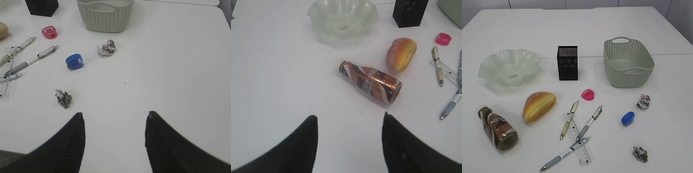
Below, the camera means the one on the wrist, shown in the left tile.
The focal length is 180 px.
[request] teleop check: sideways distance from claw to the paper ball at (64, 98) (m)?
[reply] 0.101 to the left
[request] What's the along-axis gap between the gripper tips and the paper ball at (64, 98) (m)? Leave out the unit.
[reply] 0.223
